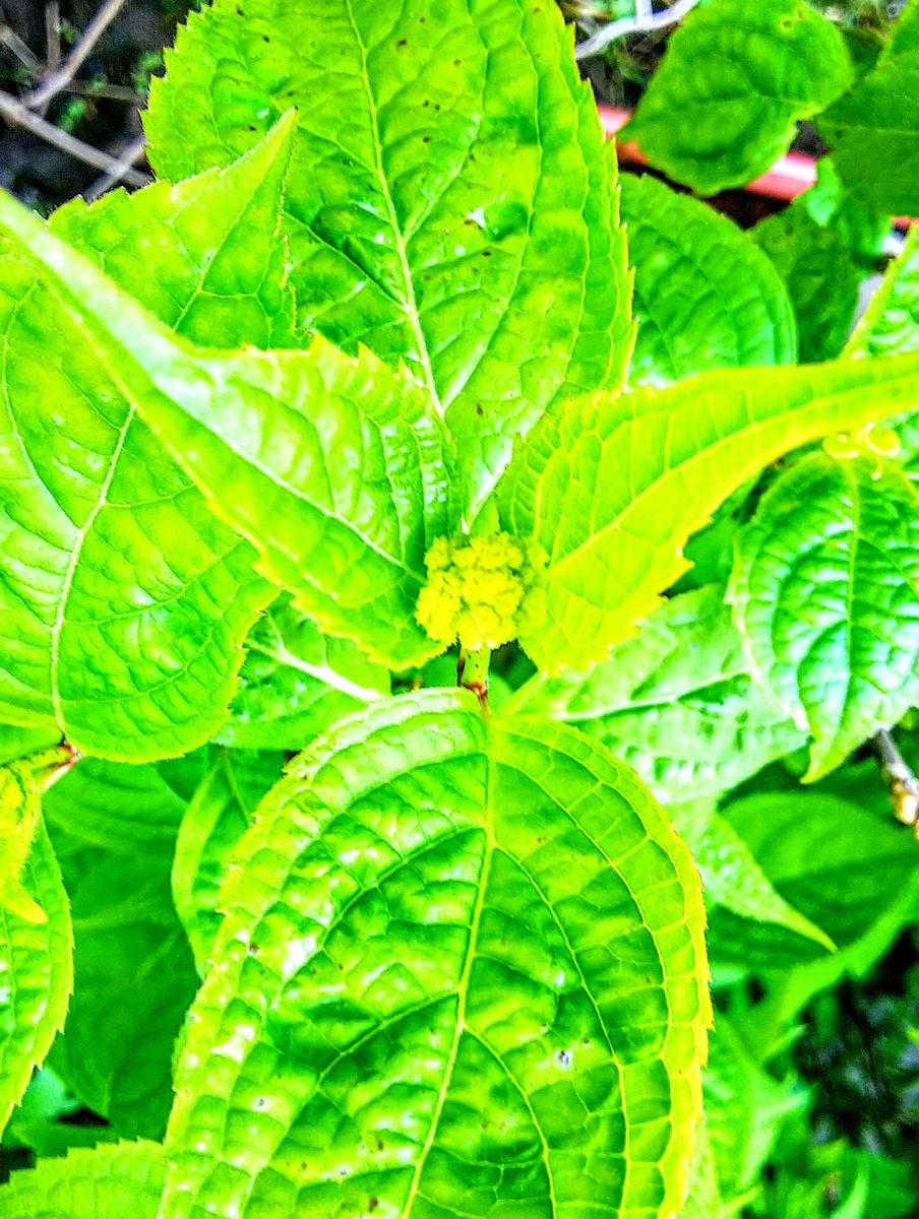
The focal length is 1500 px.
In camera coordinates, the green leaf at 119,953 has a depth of 35cm.
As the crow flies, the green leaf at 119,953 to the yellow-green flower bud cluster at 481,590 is 16cm.
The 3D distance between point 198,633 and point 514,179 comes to 9cm.
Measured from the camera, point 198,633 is 25cm away.
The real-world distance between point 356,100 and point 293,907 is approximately 14cm.
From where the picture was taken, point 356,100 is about 26cm away.
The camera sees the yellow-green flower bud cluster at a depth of 24cm.
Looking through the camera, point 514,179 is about 26cm away.
